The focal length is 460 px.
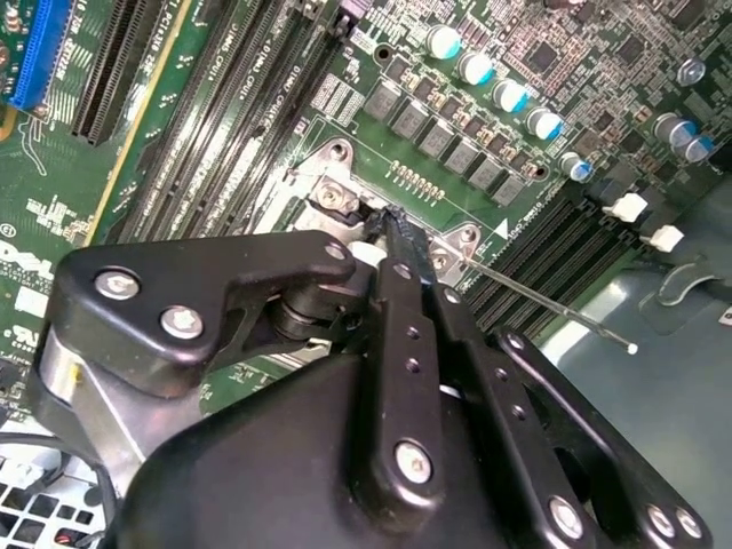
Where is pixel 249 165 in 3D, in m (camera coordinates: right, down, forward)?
(-0.038, -0.035, 0.150)

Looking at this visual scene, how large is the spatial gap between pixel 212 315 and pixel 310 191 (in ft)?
0.285

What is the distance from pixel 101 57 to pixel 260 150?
49 millimetres

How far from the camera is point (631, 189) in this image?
0.483 ft

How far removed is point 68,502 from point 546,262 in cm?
28.5

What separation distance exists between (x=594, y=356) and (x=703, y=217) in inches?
2.53

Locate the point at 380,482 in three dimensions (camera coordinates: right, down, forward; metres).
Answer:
(0.002, 0.028, 0.060)

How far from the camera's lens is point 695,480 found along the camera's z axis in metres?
0.130

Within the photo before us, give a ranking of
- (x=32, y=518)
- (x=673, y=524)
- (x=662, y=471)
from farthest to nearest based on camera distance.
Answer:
(x=32, y=518) > (x=662, y=471) > (x=673, y=524)

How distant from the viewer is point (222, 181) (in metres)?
0.152

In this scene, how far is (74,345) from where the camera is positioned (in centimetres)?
7.0

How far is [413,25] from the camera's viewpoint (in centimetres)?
13.1

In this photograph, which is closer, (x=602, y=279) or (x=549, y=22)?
(x=549, y=22)

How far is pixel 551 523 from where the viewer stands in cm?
6.3

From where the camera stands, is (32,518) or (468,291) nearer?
(468,291)

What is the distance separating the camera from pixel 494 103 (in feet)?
0.470

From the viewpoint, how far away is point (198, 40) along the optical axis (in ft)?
0.398

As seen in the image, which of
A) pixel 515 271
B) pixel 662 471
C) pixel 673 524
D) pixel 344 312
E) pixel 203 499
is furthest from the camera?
pixel 515 271

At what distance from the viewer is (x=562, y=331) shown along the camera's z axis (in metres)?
0.193

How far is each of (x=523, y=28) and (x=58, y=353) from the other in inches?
5.60

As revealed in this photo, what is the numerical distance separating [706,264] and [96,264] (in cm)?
18.0

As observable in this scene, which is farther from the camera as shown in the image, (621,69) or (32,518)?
(32,518)

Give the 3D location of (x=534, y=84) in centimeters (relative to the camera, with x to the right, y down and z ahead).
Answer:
(5.3, -5.9, 14.1)
